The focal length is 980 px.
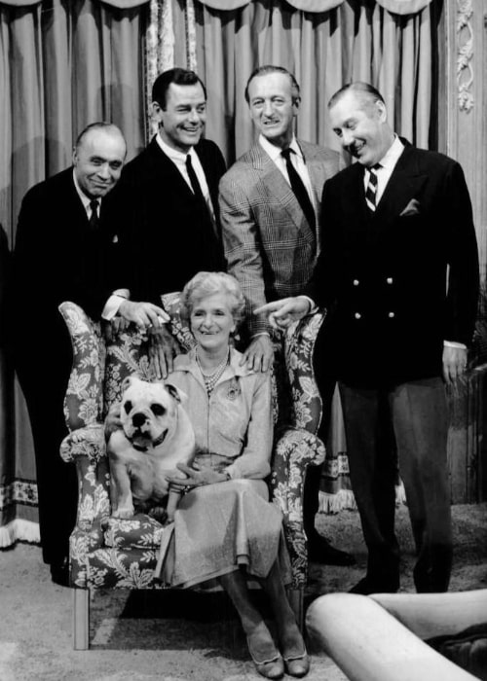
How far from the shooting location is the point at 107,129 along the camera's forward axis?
11.5 feet

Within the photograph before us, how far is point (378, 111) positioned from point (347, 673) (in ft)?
7.47

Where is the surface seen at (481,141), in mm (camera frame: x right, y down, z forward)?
(942, -788, 3855)

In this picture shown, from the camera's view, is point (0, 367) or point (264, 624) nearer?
point (264, 624)

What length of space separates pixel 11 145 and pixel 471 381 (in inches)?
82.6

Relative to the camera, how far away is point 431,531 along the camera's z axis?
3.12 meters

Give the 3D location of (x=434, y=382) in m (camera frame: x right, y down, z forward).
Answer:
(0.61, 0.14, 3.13)

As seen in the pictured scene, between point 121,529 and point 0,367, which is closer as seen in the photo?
point 121,529

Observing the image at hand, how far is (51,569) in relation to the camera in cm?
361

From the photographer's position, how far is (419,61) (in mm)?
3896

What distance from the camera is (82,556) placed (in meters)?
2.94

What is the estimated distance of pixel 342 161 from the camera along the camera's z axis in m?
3.83

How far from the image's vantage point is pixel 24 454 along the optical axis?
3986 mm

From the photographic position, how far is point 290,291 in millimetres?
3445

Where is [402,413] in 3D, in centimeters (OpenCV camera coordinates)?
(51, 24, 313)

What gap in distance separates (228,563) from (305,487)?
862mm

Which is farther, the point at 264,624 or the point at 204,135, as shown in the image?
the point at 204,135

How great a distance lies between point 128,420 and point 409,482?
928mm

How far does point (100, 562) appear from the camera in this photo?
9.61ft

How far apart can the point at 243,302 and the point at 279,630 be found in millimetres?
1023

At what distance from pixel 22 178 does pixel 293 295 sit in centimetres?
120
